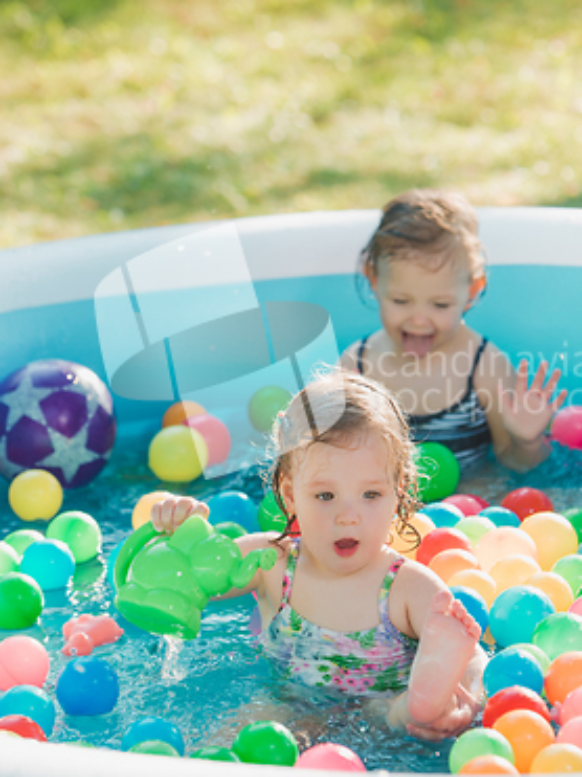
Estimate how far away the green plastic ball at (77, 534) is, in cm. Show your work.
Edges: (55, 516), (98, 552)
True size: about 12.4 cm
Apparent size = sqrt((98 - 55)^2 + (552 - 516)^2) = 56 px
Focal length: about 1210 px
Depth = focal length * true size / apparent size = 1210 * 12.4 / 56 = 267.9 cm
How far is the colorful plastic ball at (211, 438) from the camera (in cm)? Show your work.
Edges: (200, 414), (223, 462)
True size: about 13.9 cm
Apparent size = sqrt((223 - 200)^2 + (462 - 414)^2) = 53 px
Depth = focal length * true size / apparent size = 1210 * 13.9 / 53 = 317.3 cm
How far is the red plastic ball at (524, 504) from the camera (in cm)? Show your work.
Edges: (504, 507), (546, 494)
True size: about 9.9 cm
Apparent size = sqrt((546 - 504)^2 + (507 - 494)^2) = 44 px
Depth = focal length * true size / apparent size = 1210 * 9.9 / 44 = 272.2 cm
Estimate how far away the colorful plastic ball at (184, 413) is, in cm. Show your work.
Edges: (162, 417), (206, 411)
True size: about 11.7 cm
Apparent size = sqrt((206 - 162)^2 + (417 - 411)^2) = 44 px
Depth = focal length * true size / apparent size = 1210 * 11.7 / 44 = 321.8 cm
